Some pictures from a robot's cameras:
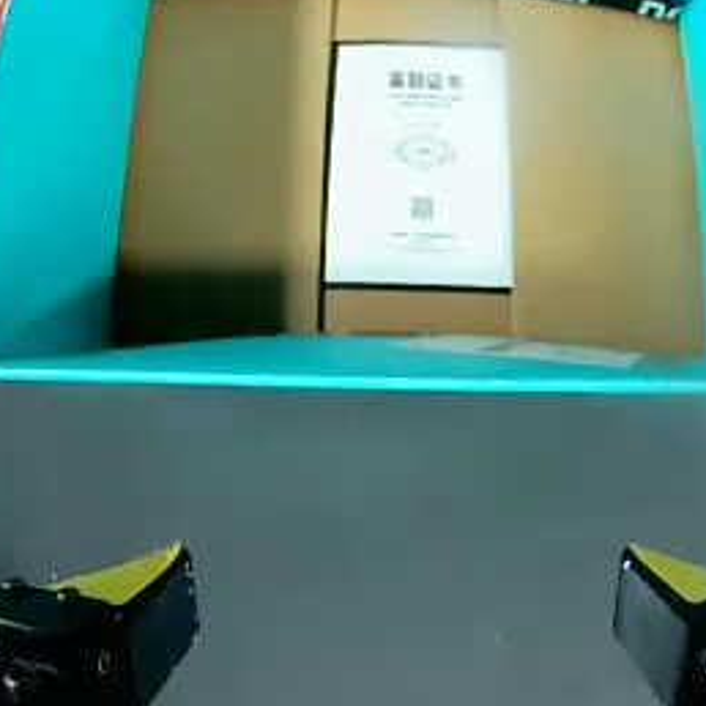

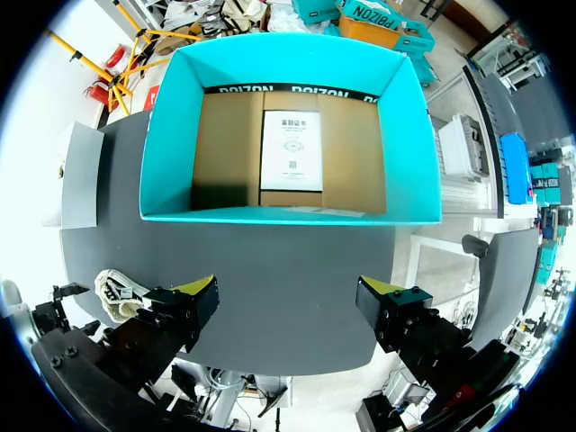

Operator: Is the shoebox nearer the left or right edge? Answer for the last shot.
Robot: left
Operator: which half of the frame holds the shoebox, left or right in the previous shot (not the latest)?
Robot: left
